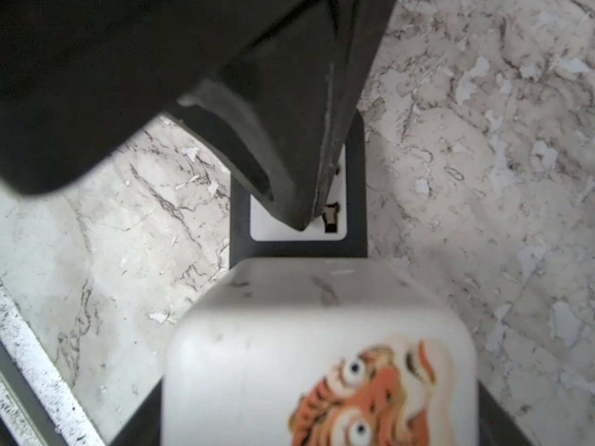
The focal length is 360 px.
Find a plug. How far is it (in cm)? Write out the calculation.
Position in the image: (316, 380)
Edge pixels: (164, 375), (476, 375)
Size in the image = 476 − 164 = 312 px
Physical size ≈ 5.4 cm
Depth = focal length × physical size ÷ size in the image = 360 × 5.4 ÷ 312 = 6.2 cm
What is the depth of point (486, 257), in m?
0.15
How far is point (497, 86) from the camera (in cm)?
15.9
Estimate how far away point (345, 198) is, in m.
0.13
